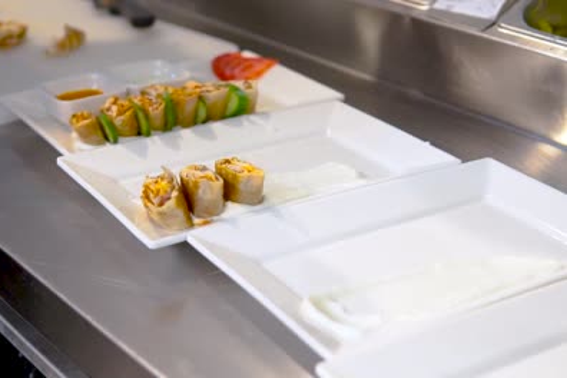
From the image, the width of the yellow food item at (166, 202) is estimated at 0.03 m.
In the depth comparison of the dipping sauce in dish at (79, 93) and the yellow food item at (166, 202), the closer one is the yellow food item.
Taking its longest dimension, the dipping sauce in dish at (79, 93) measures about 0.04 m.
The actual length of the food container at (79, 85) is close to 0.08 m.
